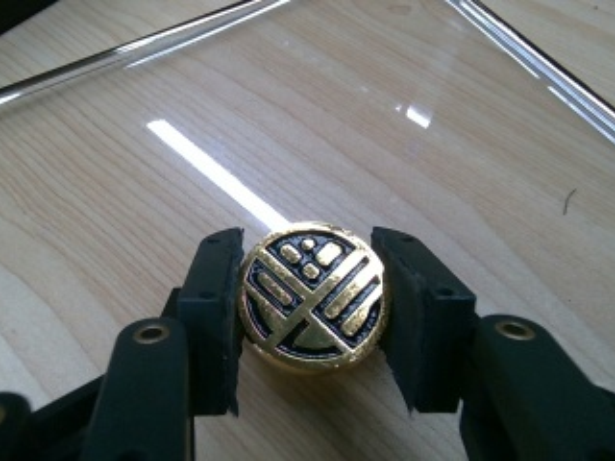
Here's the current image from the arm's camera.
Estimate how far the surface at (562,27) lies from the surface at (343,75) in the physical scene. 9.1 cm.
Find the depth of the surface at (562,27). 17.3 cm.
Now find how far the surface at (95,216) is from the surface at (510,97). 14.9 cm.
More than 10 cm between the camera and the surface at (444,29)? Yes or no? Yes.
